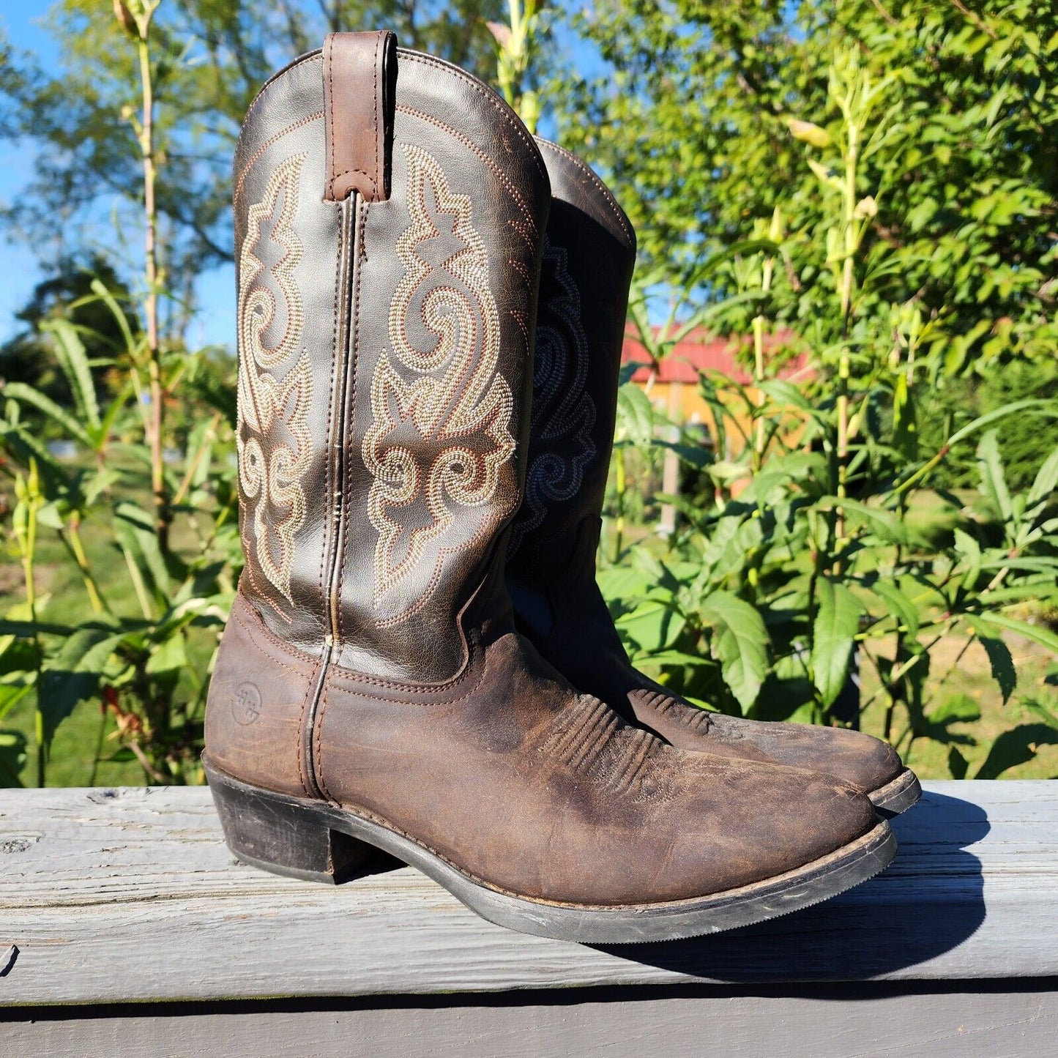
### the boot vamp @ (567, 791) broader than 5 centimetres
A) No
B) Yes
B

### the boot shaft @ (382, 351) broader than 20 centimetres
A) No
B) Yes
A

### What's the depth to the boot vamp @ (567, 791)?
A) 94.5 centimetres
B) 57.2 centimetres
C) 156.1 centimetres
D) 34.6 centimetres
B

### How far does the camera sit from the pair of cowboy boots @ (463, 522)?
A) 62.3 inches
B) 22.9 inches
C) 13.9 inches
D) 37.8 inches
B

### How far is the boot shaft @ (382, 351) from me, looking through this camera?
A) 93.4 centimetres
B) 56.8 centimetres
B

